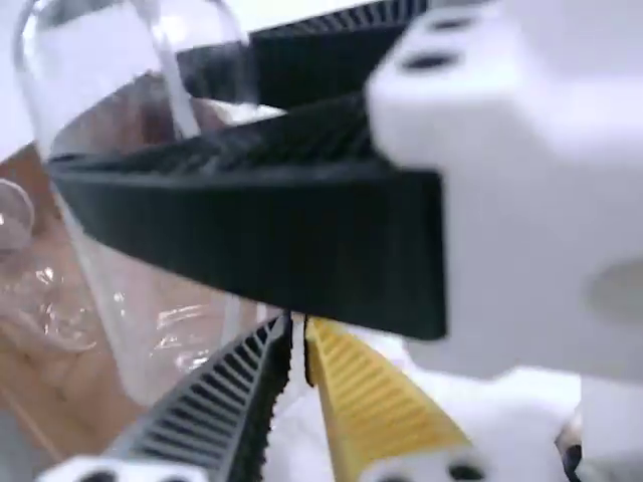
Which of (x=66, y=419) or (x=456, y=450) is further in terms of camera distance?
(x=66, y=419)

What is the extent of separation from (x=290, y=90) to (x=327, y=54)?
14mm

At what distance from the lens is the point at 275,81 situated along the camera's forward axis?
0.360 ft

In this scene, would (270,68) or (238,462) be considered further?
(270,68)

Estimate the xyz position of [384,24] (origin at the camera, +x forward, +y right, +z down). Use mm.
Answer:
(93, 12, -44)

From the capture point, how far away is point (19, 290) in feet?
0.784

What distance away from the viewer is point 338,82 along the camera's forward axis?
0.341 ft

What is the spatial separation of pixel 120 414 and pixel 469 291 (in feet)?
0.679

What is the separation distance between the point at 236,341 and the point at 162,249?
0.160 ft

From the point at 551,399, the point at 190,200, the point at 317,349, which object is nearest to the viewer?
the point at 190,200

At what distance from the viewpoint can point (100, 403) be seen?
212 mm

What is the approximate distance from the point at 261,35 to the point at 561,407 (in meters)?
0.186

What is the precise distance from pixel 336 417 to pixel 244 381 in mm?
21

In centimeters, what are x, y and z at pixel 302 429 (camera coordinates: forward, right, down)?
(19.2, -0.9, 7.9)

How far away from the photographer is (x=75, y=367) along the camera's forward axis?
0.222 meters

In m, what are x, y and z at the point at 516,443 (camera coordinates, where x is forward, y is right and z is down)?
(0.187, 0.079, 0.083)

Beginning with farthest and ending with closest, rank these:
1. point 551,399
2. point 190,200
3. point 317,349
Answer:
point 551,399, point 317,349, point 190,200

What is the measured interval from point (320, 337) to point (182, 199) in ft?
0.218

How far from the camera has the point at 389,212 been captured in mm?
47

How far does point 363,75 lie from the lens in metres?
0.101

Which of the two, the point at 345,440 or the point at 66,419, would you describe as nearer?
the point at 345,440

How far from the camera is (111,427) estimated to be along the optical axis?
206 millimetres

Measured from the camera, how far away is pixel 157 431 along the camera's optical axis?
8.1 cm
